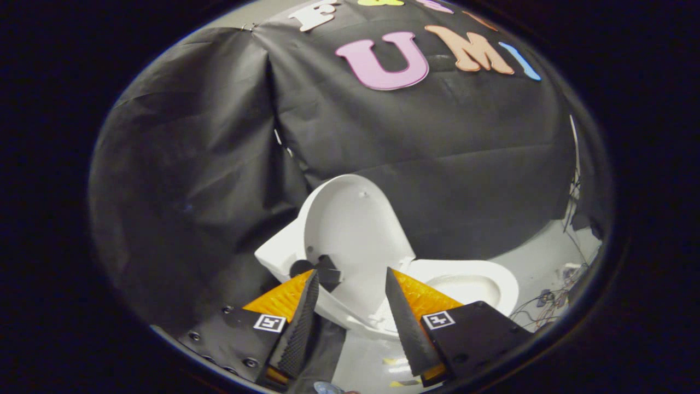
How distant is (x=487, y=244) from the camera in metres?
0.735

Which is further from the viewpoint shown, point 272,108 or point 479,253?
point 479,253

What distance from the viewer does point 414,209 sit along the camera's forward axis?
0.721m

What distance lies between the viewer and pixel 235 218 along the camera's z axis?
389mm

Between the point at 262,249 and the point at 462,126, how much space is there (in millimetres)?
754

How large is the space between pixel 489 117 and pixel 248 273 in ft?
3.204

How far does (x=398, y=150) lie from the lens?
2.037 feet

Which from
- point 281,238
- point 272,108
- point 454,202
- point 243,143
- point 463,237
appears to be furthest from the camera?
point 463,237

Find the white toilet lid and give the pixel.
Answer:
[355,230]

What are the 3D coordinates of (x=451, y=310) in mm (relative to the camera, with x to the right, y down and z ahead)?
(50, 62, 66)

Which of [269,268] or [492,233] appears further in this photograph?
[492,233]

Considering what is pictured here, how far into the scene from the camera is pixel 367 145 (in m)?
0.634

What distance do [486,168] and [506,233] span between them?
1.482 ft

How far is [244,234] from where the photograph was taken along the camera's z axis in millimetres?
404

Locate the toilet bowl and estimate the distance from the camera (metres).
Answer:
(465,287), 0.432 metres

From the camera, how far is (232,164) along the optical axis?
39.4cm

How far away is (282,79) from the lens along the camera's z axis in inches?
19.47

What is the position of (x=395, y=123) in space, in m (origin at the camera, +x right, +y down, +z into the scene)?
(0.145, -0.328, 0.571)

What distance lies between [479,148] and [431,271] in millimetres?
541
